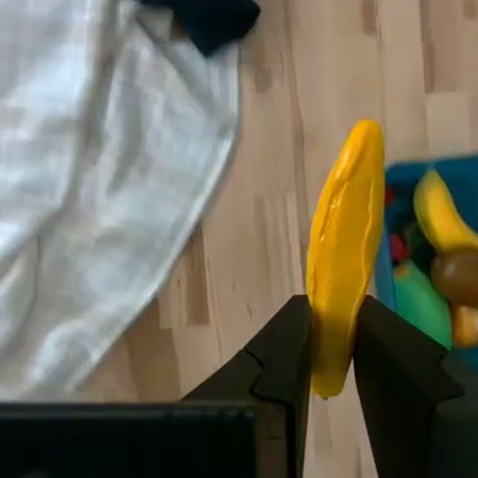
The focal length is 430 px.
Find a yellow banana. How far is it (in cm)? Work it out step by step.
Position in the image: (448, 231)
Edges: (426, 237), (458, 213)
Apparent span = sqrt((458 - 426)^2 + (237 - 213)^2) = 40 px
Physical span ≈ 3.5 cm
Distance = focal length * physical span / apparent span = 430 * 3.5 / 40 = 37.6 cm
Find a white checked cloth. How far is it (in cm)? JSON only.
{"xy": [59, 120], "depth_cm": 35.7}
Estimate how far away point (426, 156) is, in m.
0.418
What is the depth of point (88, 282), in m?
0.377
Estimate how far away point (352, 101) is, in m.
0.408
